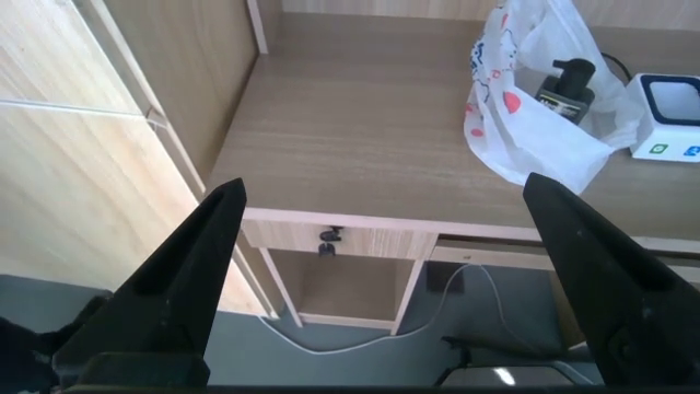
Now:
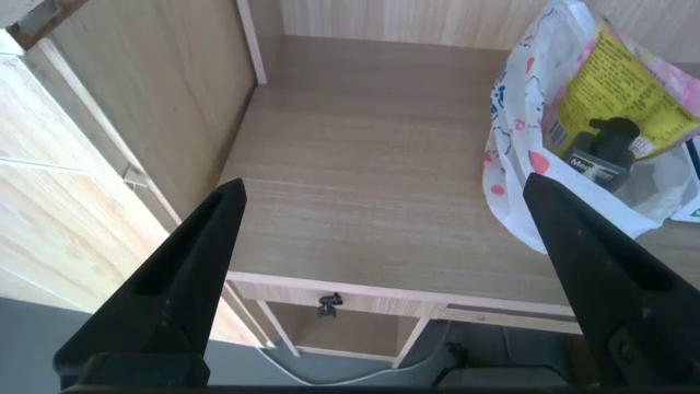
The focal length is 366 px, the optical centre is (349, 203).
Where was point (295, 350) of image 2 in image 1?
[299, 320]
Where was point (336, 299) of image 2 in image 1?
[334, 234]
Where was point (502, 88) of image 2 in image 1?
[481, 45]
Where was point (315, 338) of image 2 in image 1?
[317, 306]
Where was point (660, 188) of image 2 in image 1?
[618, 124]
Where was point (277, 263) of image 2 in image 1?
[281, 199]
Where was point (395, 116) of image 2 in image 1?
[385, 78]
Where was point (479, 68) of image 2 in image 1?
[462, 37]
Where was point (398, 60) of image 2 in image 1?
[388, 32]
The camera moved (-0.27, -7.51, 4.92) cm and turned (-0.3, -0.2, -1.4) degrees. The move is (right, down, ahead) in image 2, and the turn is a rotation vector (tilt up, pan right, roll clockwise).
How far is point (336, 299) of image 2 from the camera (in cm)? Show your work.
In image 1: (334, 234)
Lens distortion: small
With the camera's turn undone = (334, 234) rotated by (0.3, 0.2, 1.4) degrees = (335, 232)
Shift in y = 232 - 299 = -67 px
Pixels from centre = 232 - 203 = 29 px
Depth = (focal length · move down - pixels from centre · move ahead) / shift = (366 · (-7.51) - 29 · 4.92) / (-67) = (-2748.66 - 142.68) / (-67) = -2891.34 / (-67) = 43.2 cm
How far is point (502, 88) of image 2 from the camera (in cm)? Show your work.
In image 1: (481, 45)
Lens distortion: small
With the camera's turn undone = (481, 45) rotated by (0.3, 0.2, 1.4) degrees = (487, 46)
Shift in y = 46 - 88 = -42 px
Pixels from centre = 46 - 203 = -157 px
Depth = (focal length · move down - pixels from centre · move ahead) / shift = (366 · (-7.51) - (-157) · 4.92) / (-42) = (-2748.66 - (-772.44)) / (-42) = -1976.22 / (-42) = 47.1 cm
